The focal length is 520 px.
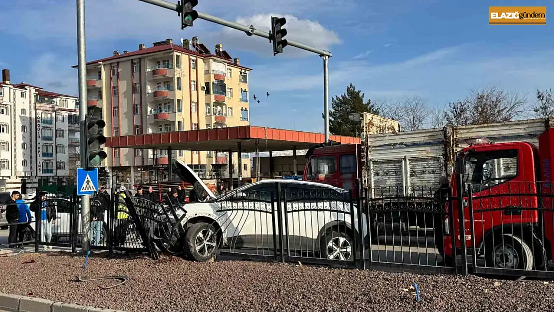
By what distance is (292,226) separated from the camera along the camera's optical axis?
917 centimetres

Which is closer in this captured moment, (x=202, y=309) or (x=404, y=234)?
(x=202, y=309)

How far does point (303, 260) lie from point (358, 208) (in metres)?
1.39

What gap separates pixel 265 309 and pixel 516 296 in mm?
2891

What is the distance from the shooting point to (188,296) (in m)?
6.95

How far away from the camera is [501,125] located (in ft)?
44.5

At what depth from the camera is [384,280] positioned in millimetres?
7117

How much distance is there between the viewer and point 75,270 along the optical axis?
9.27 m

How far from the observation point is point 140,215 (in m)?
10.0

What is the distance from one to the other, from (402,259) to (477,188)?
189cm

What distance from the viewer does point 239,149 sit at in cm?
3847

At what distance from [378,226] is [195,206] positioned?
3.76 metres

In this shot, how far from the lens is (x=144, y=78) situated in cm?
6838

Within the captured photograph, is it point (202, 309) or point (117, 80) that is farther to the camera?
point (117, 80)

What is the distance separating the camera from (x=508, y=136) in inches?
528

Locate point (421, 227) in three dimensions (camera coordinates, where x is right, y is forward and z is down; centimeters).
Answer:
(240, 864, 118)

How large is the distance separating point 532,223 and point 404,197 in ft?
6.49

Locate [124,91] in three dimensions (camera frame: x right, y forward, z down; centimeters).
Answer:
(-2051, 7031, -866)

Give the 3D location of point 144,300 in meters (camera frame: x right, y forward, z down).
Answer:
(-1.75, 6.90, 1.91)

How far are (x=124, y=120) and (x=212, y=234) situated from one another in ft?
210

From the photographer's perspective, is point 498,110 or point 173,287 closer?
point 173,287

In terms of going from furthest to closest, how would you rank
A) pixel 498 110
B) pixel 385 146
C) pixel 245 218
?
pixel 498 110 > pixel 385 146 > pixel 245 218

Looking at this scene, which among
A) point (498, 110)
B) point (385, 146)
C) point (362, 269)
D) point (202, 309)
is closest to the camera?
point (202, 309)
